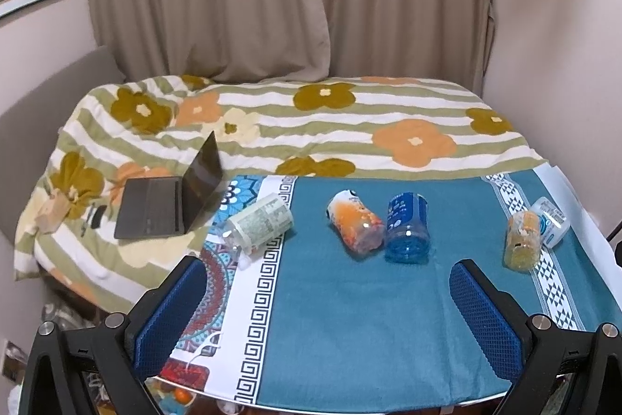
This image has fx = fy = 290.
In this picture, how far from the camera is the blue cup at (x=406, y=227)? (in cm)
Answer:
37.2
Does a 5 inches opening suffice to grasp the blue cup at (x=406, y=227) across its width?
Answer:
yep
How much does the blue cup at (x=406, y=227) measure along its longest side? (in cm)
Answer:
10.7
